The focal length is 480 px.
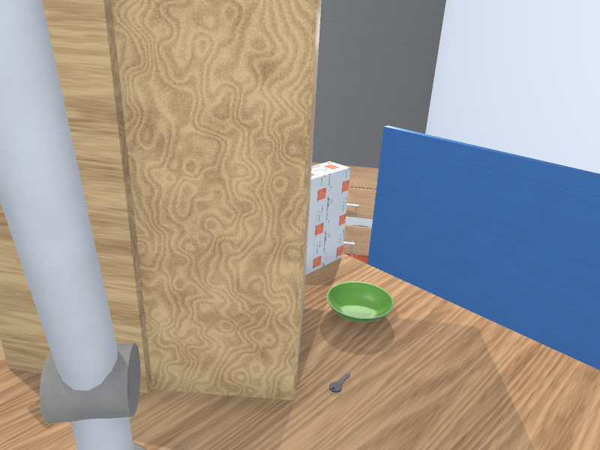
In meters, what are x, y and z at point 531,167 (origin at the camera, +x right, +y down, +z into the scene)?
(0.517, -0.128, 1.068)

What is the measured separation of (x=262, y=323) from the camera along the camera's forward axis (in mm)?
634

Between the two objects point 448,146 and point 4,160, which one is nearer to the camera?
point 4,160

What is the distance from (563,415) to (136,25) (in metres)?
0.749

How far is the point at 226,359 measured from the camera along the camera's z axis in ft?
2.174

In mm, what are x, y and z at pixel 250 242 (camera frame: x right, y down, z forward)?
(-60, 22, 585)

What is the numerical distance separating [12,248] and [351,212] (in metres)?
1.685

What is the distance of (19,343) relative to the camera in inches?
27.19

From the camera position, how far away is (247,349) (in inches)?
25.71

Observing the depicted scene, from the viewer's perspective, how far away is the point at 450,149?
3.910 ft

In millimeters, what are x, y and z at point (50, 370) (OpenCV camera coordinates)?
(-231, 135, 443)

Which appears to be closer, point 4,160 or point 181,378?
point 4,160

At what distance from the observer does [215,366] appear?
669mm

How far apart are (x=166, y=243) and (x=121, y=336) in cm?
15.9

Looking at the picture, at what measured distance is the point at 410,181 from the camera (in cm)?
129.8

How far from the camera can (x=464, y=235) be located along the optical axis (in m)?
1.229

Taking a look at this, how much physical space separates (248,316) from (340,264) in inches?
17.96

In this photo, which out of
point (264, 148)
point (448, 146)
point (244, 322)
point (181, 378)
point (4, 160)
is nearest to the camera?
point (4, 160)

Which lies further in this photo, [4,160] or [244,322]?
[244,322]

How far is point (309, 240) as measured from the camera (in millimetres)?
977

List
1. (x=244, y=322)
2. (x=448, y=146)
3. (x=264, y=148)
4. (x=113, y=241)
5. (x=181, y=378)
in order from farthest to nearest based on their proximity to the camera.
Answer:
(x=448, y=146) > (x=181, y=378) > (x=244, y=322) > (x=113, y=241) > (x=264, y=148)

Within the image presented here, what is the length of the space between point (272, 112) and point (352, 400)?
427mm

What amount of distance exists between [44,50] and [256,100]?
0.250 m
